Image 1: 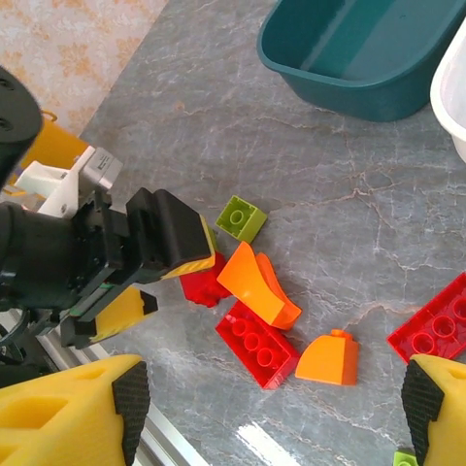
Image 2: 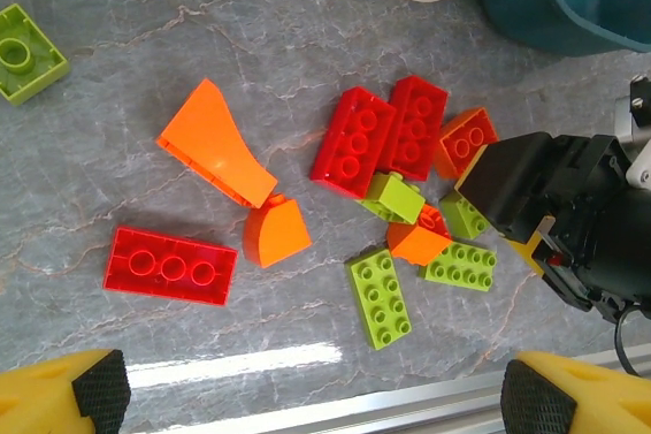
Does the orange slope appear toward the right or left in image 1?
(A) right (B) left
(A)
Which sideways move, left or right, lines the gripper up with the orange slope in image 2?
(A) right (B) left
(B)
